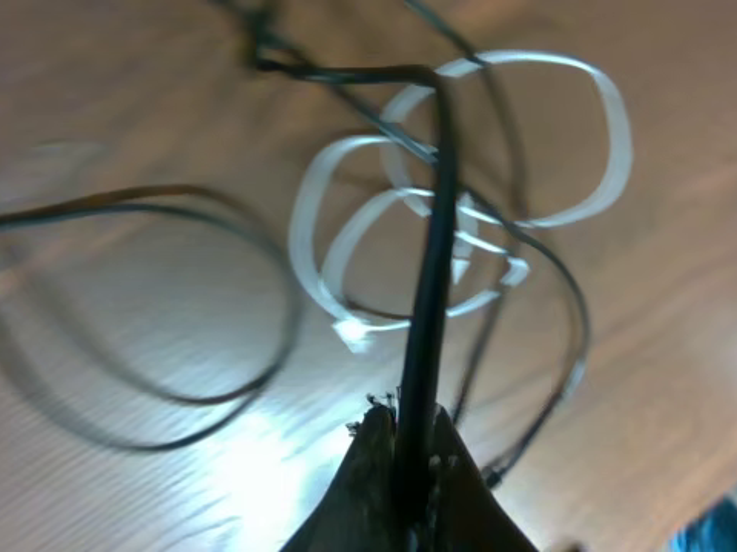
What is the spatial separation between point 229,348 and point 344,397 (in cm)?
7.7

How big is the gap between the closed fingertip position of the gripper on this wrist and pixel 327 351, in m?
0.214

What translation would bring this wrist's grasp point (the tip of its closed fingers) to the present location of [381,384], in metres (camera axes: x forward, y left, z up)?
(0.224, -0.003, -0.035)

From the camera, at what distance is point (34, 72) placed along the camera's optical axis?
242 millimetres

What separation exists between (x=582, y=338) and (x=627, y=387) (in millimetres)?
64

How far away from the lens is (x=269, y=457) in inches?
12.25

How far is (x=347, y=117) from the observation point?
0.280 metres

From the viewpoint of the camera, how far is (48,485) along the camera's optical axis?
11.15 inches

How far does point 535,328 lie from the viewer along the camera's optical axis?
33.9 cm

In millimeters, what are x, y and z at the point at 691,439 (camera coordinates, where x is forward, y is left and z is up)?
(401, -273, -138)

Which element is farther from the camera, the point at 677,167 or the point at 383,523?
the point at 677,167

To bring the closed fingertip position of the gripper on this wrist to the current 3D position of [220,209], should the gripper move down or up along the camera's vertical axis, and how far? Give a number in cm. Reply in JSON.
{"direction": "up", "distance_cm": 7.0}

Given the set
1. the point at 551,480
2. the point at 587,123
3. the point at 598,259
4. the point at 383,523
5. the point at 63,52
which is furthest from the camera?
the point at 551,480

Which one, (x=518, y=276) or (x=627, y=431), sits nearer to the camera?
(x=518, y=276)

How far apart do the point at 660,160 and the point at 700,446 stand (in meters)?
0.252

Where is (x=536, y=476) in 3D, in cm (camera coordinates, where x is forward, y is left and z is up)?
(36.7, -12.7, -15.1)

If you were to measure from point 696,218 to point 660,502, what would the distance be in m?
0.243

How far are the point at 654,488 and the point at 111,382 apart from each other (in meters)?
0.418

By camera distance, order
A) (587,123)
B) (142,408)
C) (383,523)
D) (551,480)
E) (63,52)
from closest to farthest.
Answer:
(383,523), (63,52), (142,408), (587,123), (551,480)

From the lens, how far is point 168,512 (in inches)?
11.93

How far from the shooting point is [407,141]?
0.291m

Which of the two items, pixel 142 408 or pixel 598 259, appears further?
pixel 598 259

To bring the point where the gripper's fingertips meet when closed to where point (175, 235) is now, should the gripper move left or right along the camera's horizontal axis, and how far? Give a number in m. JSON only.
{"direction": "left", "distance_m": 0.108}

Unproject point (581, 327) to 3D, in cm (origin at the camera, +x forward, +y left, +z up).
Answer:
(34.8, -15.3, -3.7)

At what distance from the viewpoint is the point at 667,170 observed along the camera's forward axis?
33.9 cm

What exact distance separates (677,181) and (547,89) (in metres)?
0.127

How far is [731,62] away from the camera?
33.4 cm
